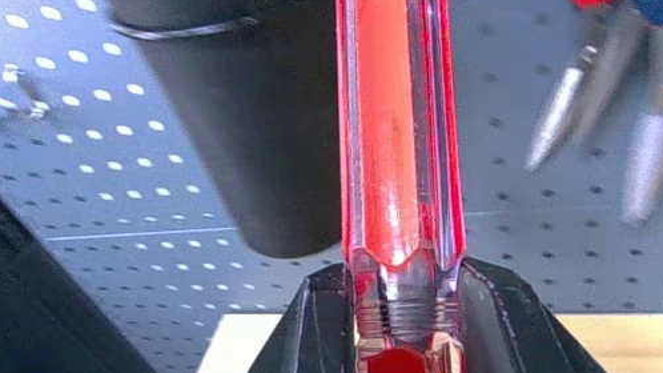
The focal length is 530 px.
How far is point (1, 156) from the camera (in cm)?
35.5
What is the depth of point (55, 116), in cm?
31.7
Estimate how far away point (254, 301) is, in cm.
41.2
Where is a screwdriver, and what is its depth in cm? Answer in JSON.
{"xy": [404, 224], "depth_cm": 9.7}
